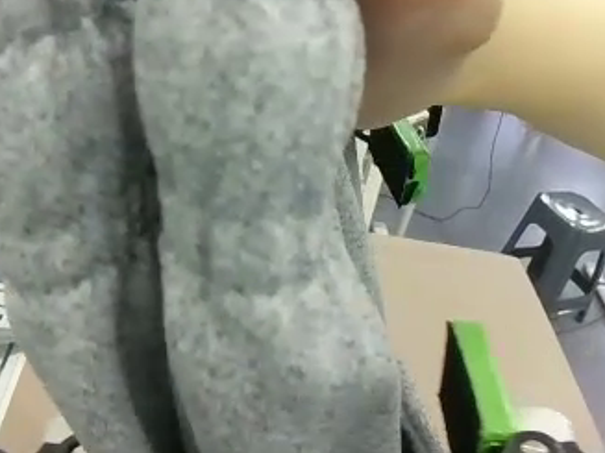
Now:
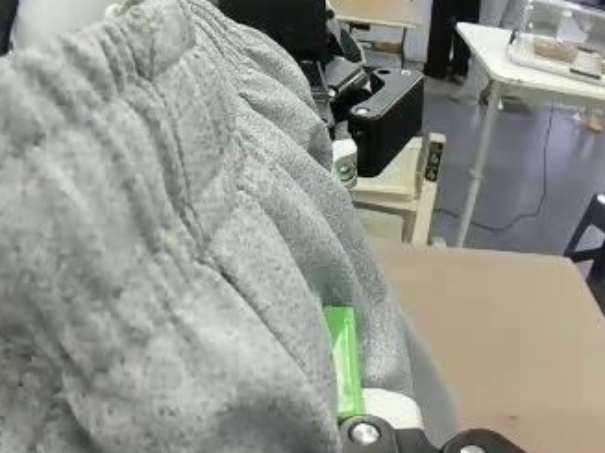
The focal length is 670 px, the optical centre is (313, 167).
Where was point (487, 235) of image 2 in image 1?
[428, 224]
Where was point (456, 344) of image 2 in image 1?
[402, 335]
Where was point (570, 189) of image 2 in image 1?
[514, 186]
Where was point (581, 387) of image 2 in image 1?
[524, 387]
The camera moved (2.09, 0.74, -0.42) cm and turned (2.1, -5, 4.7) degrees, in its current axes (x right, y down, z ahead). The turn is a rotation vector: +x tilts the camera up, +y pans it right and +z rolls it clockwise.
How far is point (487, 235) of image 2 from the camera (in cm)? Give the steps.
Match in image 1: (428, 224)
Lens distortion: small
With the camera's turn undone = (428, 224) rotated by (-2.1, 5, -4.7) degrees = (495, 238)
Shift in x = 495 - 487 = 8 px, too small to triangulate
Depth ~ 266.7 cm
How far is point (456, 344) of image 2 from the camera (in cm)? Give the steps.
Match in image 1: (402, 335)
Lens distortion: too large to triangulate
Depth ~ 70.7 cm
